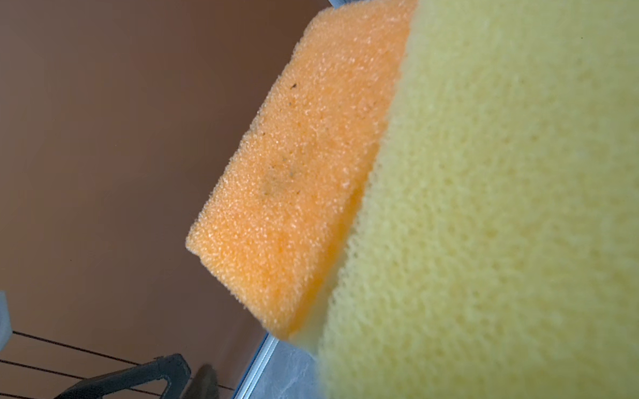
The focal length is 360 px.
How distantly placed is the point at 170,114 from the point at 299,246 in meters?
0.413

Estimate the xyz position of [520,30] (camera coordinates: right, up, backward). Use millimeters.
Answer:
(35, 28, -68)

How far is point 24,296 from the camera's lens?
0.399m

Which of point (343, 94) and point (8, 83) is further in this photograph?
point (8, 83)

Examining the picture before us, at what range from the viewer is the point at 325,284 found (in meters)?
0.102

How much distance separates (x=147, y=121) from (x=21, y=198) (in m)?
0.165

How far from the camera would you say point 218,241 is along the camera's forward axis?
0.132 meters

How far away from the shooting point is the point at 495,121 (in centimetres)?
6.6

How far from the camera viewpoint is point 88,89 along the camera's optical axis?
1.264ft

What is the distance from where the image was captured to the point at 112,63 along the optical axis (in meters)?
0.395

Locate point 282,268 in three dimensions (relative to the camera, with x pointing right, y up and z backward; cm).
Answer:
(-1.2, -1.9, -11.0)

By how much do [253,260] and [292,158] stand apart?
36 millimetres

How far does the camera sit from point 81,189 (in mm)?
408

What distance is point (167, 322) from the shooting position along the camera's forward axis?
0.529m

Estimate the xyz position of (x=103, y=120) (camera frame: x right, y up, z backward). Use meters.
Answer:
(-0.265, 0.090, -0.404)

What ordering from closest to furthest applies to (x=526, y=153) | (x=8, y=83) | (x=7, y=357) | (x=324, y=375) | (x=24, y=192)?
(x=526, y=153) < (x=324, y=375) < (x=8, y=83) < (x=24, y=192) < (x=7, y=357)

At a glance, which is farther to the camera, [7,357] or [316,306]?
[7,357]

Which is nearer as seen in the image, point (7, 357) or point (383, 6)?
point (383, 6)

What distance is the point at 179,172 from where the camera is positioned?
482mm

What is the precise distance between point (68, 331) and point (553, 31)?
560 mm

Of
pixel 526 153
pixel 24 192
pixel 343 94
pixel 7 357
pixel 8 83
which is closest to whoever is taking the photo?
pixel 526 153

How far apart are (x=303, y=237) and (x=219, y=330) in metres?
0.544

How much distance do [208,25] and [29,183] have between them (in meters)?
0.285
